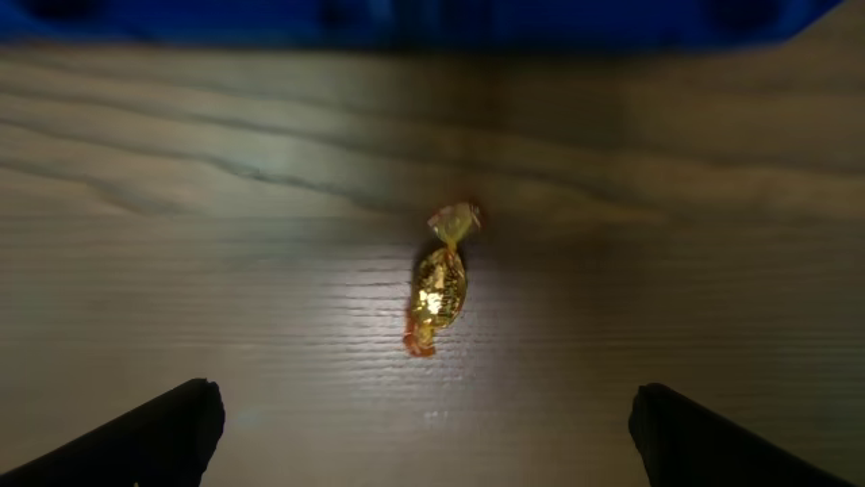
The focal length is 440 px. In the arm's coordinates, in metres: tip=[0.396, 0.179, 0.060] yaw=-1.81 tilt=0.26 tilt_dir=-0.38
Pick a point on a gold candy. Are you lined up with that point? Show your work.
Gold candy: at (439, 279)
Going straight down, the gripper lands at: (426, 294)
Offset right in the picture ~ 0.005 m
Offset up in the picture ~ 0.006 m
Picture right, in the arm's axes = (cos(yaw), sin(yaw)) = (cos(-1.81), sin(-1.81)) = (-0.237, -0.972)
Picture up, in the arm's axes = (-sin(yaw), cos(yaw)) = (0.972, -0.237)
Move = offset right * picture right + offset up * picture up = 0.005 * (-0.237, -0.972) + 0.006 * (0.972, -0.237) = (0.005, -0.006) m
Target = tip + move = (0.396, 0.179) + (0.005, -0.006) = (0.401, 0.173) m
Distance to move = sqrt(0.005**2 + (-0.006)**2) = 0.008 m
Lined up (within 0.02 m)? 0.008 < 0.02, so yes
